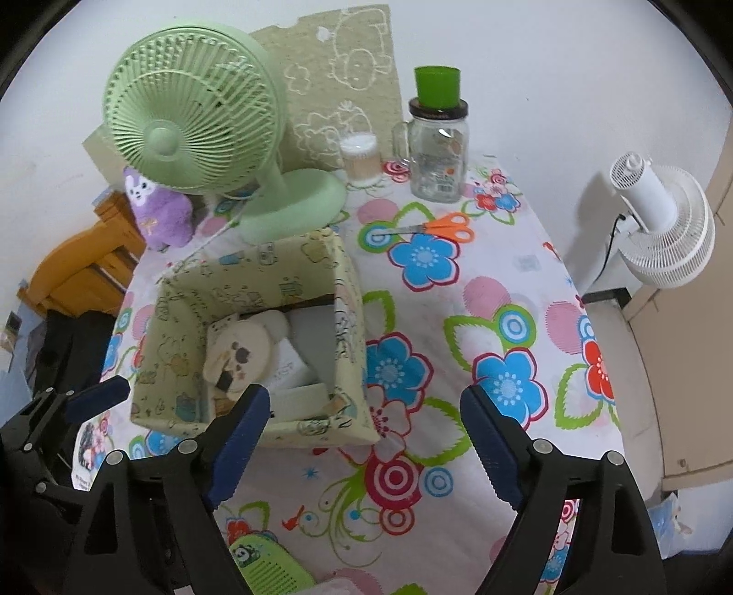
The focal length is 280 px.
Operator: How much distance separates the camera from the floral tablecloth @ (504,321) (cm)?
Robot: About 26.3 cm from the camera.
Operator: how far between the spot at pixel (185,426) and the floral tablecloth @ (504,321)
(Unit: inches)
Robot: Around 11.7 in.
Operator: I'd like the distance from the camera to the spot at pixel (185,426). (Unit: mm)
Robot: 157 mm from the camera.
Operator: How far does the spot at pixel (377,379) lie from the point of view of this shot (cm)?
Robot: 25.6 cm or so.
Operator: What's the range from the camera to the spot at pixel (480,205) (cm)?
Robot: It's 35.1 cm away.
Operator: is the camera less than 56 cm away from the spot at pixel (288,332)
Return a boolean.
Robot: true
